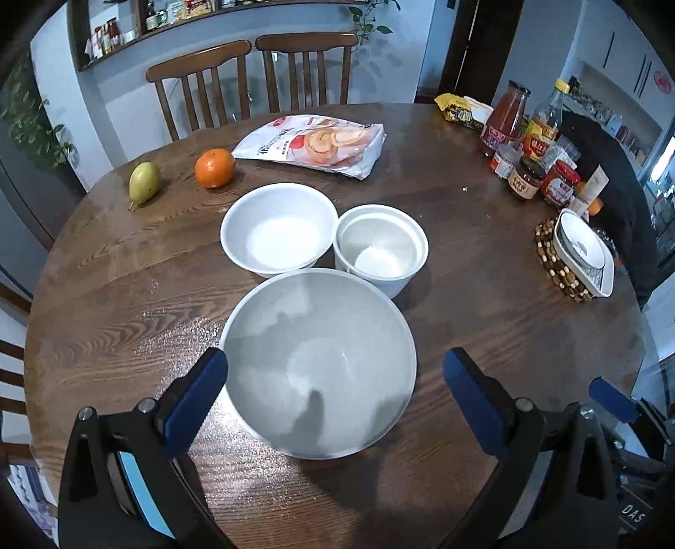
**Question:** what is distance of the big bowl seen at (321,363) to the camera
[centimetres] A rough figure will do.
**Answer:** 22 cm.

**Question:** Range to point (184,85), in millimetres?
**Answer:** 691 mm.

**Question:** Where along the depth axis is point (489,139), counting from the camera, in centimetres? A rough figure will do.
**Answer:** 41 cm.

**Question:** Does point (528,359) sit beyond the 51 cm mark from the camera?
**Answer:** Nope.

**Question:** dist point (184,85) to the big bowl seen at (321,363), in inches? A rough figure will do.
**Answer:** 45 in.

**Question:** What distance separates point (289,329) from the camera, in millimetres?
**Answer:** 213 mm.

